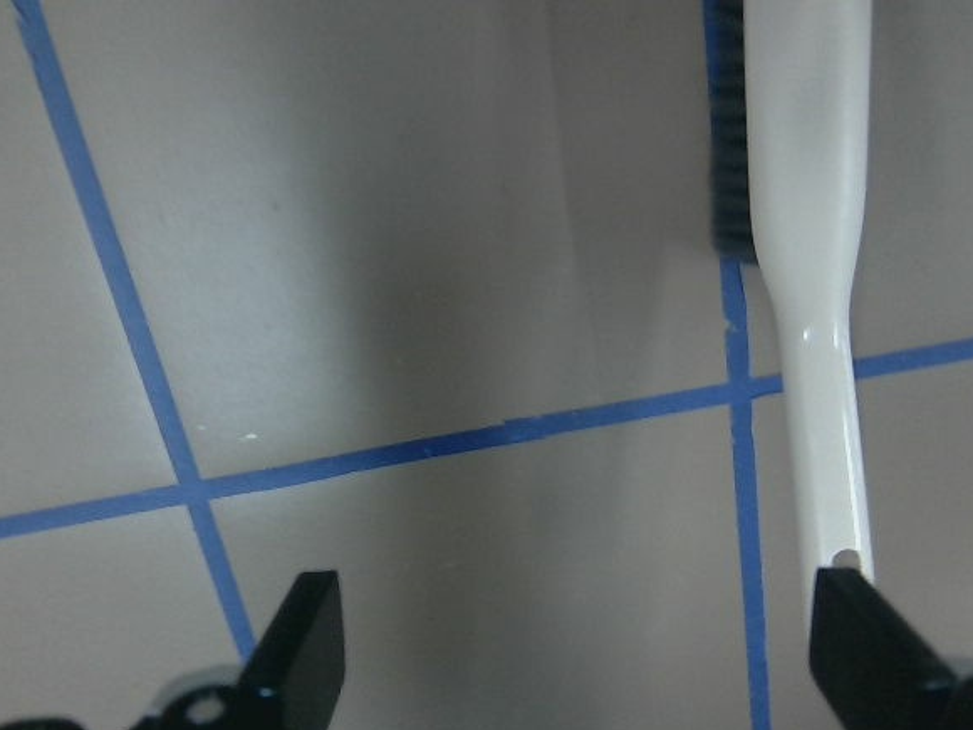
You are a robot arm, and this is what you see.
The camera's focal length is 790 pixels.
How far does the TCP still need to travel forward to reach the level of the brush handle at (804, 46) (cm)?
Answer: I'd say 10.7 cm.
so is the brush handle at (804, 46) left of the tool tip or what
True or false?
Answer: False
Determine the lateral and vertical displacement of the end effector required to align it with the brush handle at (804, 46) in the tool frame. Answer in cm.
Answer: It's 7.3 cm to the right and 12.7 cm up.
